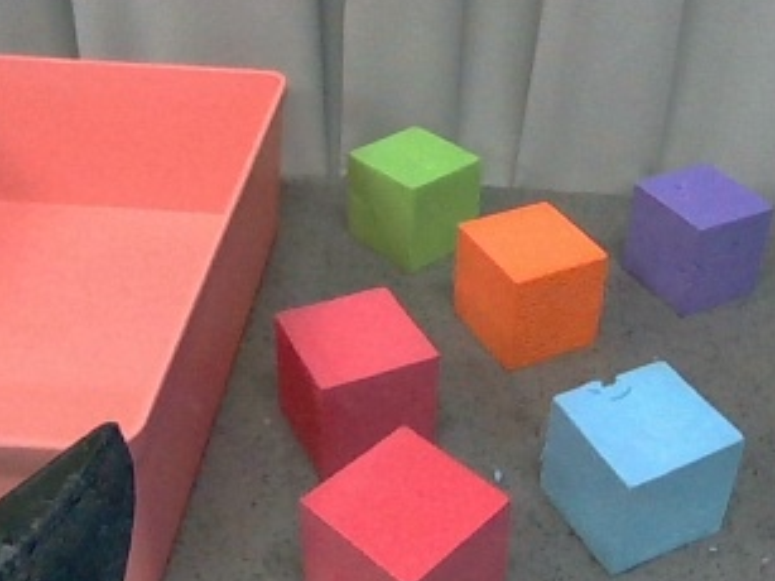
**If a push sent the marked blue block seen at (642, 455) sliding toward the pink cube seen at (407, 531), which direction would it head from the camera's viewpoint, right or left?**
left

**Scanning the photo bottom row first and moving up, which gets encountered later, the purple cube seen at (698, 228) or the pink cube seen at (407, 531)?**
the purple cube

**Picture a shutter sliding down over the image from the top. Which gets covered first: the pink cube seen at (407, 531) or the purple cube seen at (698, 228)?**
the purple cube

**If you subtract the horizontal image position of the pink cube seen at (407, 531) from that of the purple cube seen at (698, 228), measured from the left edge, is the result positive?**
yes

**Hooking the marked blue block seen at (642, 455) and towing it leftward across the picture would take it which way, toward the centre or away from the centre?**
toward the centre

